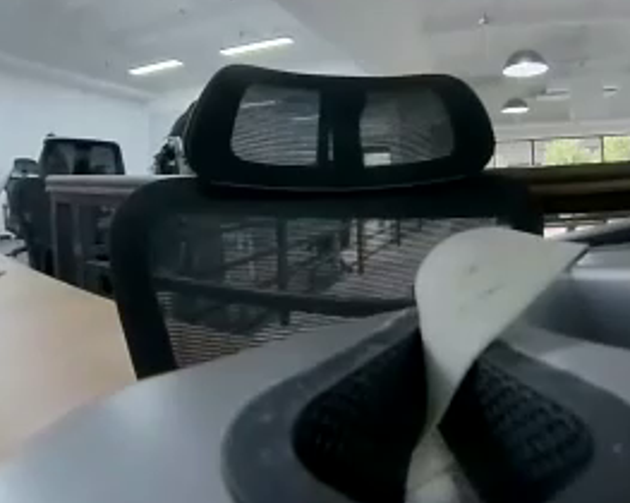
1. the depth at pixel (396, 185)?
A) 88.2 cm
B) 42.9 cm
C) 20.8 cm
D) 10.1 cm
B
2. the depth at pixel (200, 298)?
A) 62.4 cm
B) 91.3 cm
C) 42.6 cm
C
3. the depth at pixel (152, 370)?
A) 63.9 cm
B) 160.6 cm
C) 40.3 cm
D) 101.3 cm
C
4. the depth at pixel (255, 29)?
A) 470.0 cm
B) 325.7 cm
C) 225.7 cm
A
